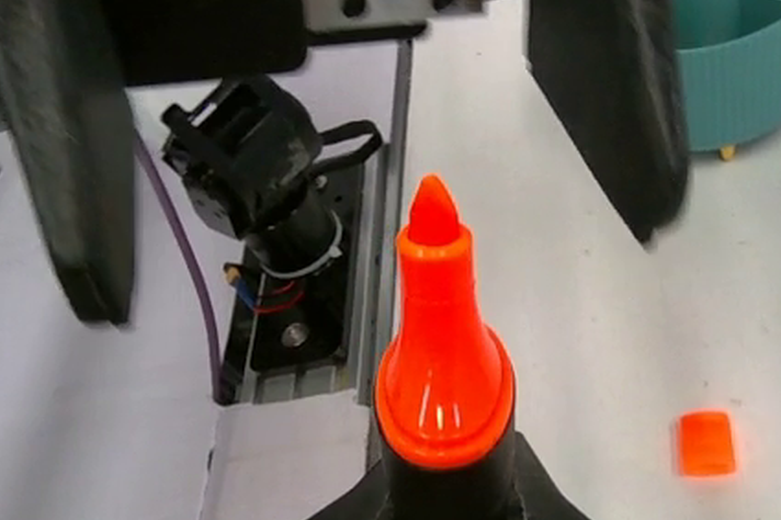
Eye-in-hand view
- Give me the width of the small square, please. Round it. Write numbers in words.
- Three centimetres.
- between the small square and the orange cap located at (445, 375) which is further from camera
- The small square.
- Please tell me the depth of the round teal tub as seen from the camera. Round it. Write numbers in words.
- Forty-two centimetres.
